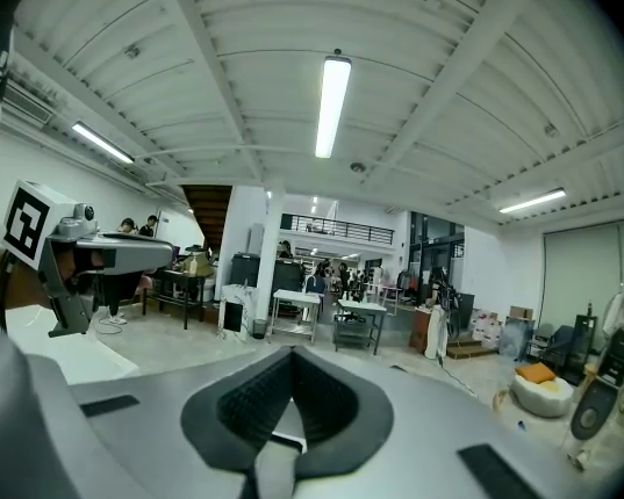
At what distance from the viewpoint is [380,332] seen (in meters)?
2.554

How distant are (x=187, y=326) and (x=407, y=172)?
14.329 feet

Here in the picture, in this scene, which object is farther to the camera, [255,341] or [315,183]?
[315,183]

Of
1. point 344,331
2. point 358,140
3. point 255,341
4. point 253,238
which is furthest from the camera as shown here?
point 253,238

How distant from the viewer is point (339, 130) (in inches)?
76.82

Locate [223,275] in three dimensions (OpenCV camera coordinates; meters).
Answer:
(-1.697, 0.499, 3.098)

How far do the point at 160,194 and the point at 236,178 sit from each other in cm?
247.5

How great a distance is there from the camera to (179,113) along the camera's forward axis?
1.543 m

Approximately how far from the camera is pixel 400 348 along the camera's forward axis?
2.813 metres

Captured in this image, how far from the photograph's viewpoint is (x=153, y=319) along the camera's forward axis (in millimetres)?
2138

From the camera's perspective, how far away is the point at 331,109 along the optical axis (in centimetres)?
130.5

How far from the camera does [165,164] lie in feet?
7.864

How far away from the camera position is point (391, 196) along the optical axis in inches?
125.70

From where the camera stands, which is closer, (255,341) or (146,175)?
(255,341)

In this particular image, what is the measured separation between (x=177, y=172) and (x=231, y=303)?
2815 millimetres

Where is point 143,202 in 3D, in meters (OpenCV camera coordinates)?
(-4.439, -1.345, 3.409)

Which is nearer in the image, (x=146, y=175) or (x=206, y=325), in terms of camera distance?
(x=206, y=325)

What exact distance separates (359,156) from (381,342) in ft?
10.451

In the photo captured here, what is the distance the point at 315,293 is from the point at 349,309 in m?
0.760

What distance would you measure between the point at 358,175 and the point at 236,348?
3373 millimetres

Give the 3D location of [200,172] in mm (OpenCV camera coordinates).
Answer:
(-2269, -1647, 3070)

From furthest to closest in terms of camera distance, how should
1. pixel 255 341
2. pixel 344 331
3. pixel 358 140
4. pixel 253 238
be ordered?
pixel 253 238
pixel 344 331
pixel 255 341
pixel 358 140

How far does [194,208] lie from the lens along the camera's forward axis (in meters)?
3.846
